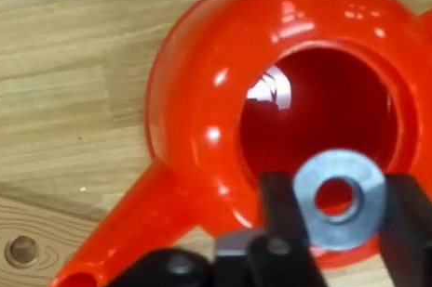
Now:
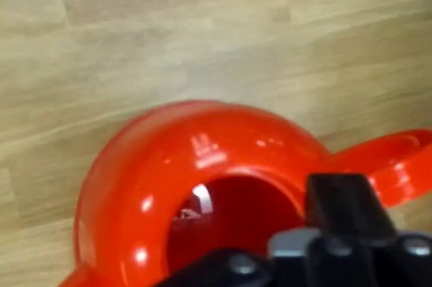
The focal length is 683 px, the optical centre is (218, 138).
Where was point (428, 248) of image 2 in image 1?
on the gripper
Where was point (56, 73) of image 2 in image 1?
out of view
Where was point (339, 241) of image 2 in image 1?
on the gripper
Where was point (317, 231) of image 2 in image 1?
on the gripper
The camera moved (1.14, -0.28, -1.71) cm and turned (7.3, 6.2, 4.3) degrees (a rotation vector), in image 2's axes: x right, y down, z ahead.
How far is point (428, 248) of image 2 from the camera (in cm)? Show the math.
Match in image 1: it moves with the camera, so can't triangulate
Depth by eye: about 12.8 cm
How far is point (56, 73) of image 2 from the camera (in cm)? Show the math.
Match in image 1: out of view, so can't triangulate
Depth by eye: about 29.3 cm
